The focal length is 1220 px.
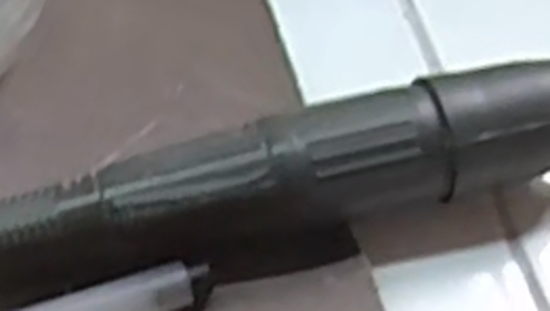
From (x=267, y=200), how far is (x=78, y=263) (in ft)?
0.139

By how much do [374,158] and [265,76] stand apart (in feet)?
0.179

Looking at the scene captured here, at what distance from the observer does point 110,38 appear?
0.314m

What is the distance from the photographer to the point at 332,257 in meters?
0.273

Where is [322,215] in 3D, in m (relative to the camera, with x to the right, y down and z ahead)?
(0.010, 0.013, 0.267)

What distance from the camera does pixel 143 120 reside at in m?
0.300

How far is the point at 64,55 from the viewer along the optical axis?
1.011 feet

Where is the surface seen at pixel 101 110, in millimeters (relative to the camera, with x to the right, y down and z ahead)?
(-43, -11, 301)

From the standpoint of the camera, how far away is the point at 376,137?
0.868 feet

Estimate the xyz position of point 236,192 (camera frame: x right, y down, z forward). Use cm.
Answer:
(-0.8, 0.8, 25.9)

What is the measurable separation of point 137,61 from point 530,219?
10.5cm

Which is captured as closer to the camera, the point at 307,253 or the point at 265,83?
the point at 307,253

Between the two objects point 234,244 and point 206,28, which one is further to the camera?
point 206,28

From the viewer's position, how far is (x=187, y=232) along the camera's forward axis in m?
0.260

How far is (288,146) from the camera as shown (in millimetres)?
264

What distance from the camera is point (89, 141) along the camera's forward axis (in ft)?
0.969

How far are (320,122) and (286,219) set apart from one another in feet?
0.074

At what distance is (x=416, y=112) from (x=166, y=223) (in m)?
0.060

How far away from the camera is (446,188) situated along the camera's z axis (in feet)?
0.897

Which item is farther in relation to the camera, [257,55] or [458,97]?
[257,55]
